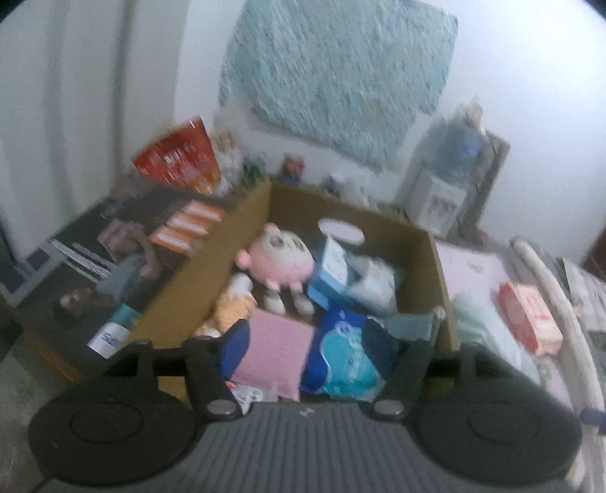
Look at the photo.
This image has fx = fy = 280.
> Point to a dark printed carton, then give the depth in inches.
(114, 266), 17.2 in
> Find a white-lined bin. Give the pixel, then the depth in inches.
Not in view
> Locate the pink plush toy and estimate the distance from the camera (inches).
(280, 258), 14.9 in
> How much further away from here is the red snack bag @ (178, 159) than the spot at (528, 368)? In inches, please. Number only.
38.4
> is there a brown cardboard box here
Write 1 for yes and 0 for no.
1
